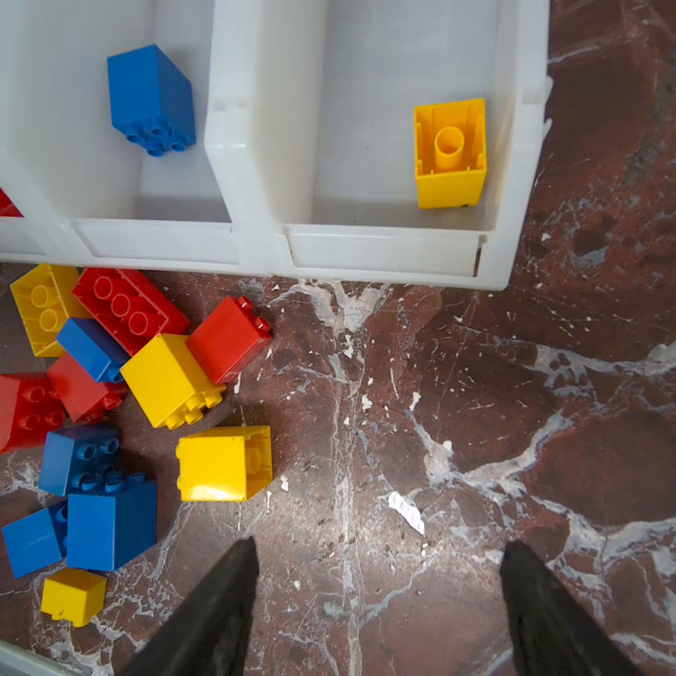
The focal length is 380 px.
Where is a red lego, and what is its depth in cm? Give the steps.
Position in the image: (232, 336)
Endpoints: (202, 367), (253, 313)
Apparent span = √((253 − 202)² + (367 − 313)²) = 74 px
Real span ≈ 4.3 cm
Depth = focal length × real span ÷ apparent span = 380 × 4.3 ÷ 74 = 22.1 cm
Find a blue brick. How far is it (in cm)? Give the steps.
Position in the image: (33, 536)
Endpoints: (30, 515), (50, 565)
Apparent span = √((50 − 30)² + (565 − 515)²) = 54 px
Real span ≈ 3.2 cm
Depth = focal length × real span ÷ apparent span = 380 × 3.2 ÷ 54 = 22.5 cm
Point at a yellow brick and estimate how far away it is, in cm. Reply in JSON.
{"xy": [225, 456], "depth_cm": 20.2}
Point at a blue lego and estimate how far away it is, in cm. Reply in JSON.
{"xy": [149, 85], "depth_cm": 21.2}
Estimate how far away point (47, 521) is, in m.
0.24
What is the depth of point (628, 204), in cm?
20.0
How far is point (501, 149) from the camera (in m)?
0.16
